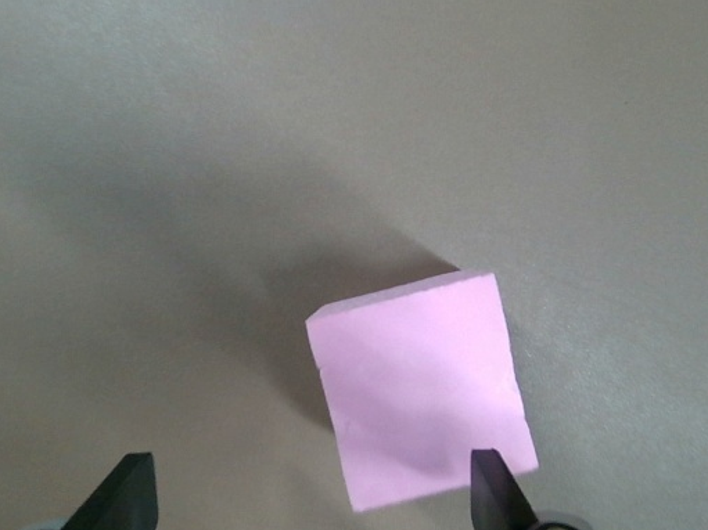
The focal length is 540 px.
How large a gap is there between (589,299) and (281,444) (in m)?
0.14

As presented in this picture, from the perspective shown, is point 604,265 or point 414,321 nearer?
point 414,321

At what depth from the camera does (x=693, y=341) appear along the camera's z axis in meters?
0.22

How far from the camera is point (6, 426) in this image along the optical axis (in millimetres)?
228

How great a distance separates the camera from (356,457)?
0.16m

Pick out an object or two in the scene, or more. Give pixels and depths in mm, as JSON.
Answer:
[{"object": "cube", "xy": [420, 390], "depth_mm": 162}]

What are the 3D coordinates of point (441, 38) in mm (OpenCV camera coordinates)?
(36, -94, 222)

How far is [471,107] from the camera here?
0.22 metres

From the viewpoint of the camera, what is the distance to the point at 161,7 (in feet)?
0.74

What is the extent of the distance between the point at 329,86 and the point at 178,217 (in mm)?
84

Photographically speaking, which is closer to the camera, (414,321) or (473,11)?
(414,321)

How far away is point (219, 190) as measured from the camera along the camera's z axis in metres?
0.23

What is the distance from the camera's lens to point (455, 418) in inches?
6.34

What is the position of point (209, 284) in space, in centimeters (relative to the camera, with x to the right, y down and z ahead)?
(-6.1, 0.8, 22.5)

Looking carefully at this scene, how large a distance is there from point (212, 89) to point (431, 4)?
0.321ft

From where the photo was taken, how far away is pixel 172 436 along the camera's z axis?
0.741ft

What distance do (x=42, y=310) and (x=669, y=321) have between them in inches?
10.37
